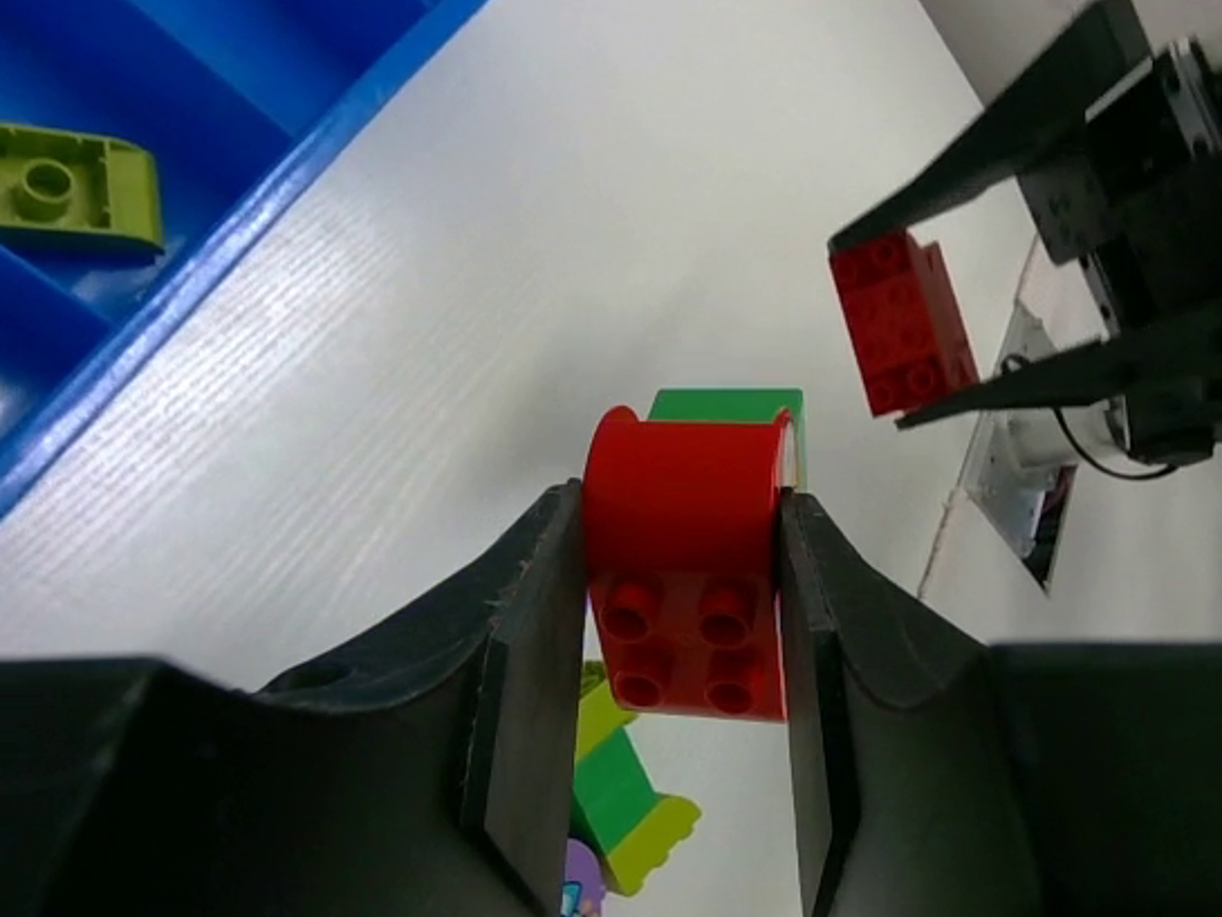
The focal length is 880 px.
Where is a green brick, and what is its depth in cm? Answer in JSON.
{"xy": [77, 193], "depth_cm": 27.1}
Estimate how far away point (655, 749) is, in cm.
40.1
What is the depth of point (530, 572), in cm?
10.5
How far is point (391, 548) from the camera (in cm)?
33.6
